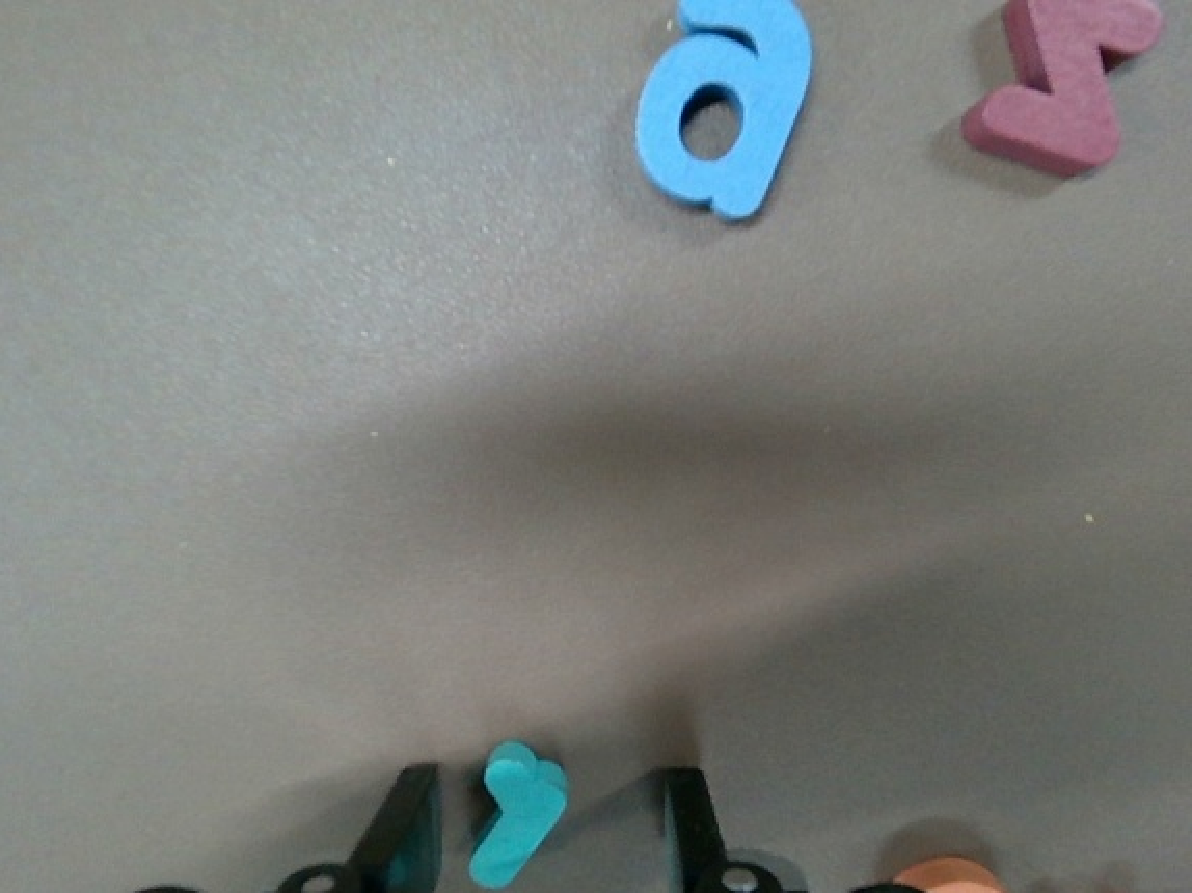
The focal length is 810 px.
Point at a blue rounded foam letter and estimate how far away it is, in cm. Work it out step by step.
Pixel: (748, 50)
Opposite edges: (655, 70), (795, 124)
Size in the image = √((795 - 655)² + (124 - 70)²) = 150 px
Actual size ≈ 2.3 cm
Distance from the camera = focal length × actual size / size in the image = 810 × 2.3 / 150 = 12.4 cm
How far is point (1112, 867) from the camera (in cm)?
16.1
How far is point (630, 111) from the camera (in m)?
0.131
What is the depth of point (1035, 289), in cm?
13.8
